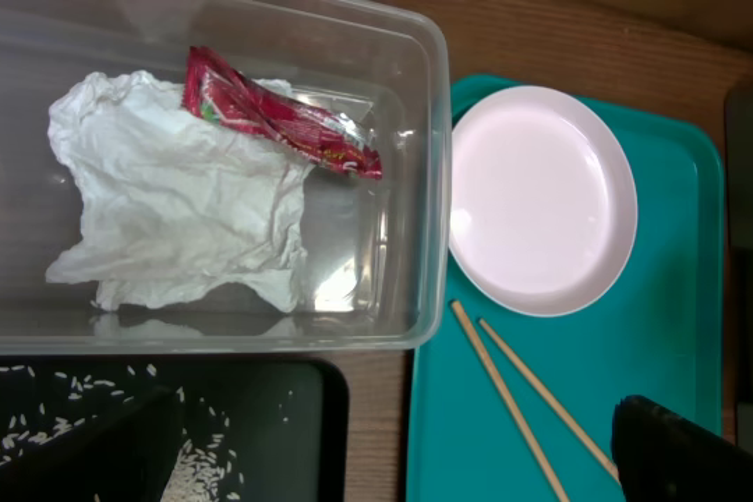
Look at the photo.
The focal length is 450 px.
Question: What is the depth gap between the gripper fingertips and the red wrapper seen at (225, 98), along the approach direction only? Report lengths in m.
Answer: 0.225 metres

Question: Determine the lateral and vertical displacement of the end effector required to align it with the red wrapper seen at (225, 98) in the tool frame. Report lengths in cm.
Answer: 10.9 centimetres to the left, 3.5 centimetres up

